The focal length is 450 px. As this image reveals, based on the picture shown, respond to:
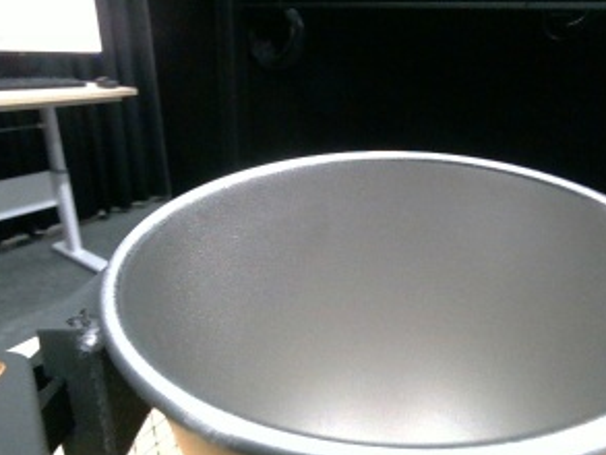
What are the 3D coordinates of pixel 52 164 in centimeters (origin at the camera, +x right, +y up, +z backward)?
(-98.5, 24.9, -182.5)

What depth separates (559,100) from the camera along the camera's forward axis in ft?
3.263

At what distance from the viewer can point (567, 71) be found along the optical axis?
971 millimetres

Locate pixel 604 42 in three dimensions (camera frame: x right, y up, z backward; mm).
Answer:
(645, 396, -915)

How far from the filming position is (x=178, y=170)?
1.557 m

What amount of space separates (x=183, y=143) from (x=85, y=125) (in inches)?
38.65

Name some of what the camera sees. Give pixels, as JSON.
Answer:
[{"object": "broad grey bowl", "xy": [408, 298]}]

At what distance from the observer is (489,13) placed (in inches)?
41.01

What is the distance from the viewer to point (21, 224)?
2.203 meters

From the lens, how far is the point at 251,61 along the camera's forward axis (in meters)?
1.567

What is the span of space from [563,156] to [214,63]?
111.6 cm

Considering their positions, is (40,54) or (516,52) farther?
(40,54)

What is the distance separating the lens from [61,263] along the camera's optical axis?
194.6cm

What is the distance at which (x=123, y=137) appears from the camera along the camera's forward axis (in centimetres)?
236.1

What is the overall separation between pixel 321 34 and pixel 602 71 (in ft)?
2.534

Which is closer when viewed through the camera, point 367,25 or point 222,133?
point 367,25

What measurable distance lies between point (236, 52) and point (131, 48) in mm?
858

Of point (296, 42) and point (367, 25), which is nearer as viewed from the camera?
point (367, 25)
